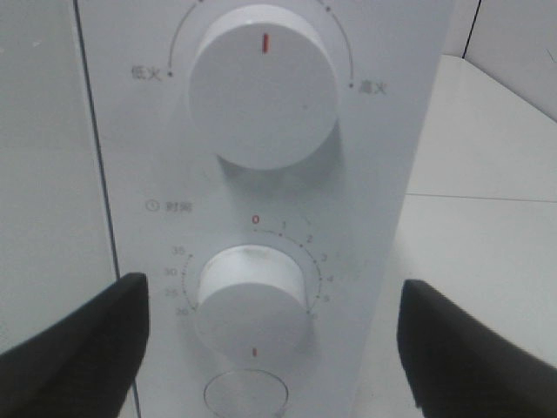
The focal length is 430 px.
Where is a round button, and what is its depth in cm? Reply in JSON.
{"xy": [247, 397], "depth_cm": 18.1}
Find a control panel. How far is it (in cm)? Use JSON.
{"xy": [375, 175], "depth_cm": 13.1}
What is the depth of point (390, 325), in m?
0.281
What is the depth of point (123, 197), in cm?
13.2
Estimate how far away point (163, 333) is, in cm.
16.2
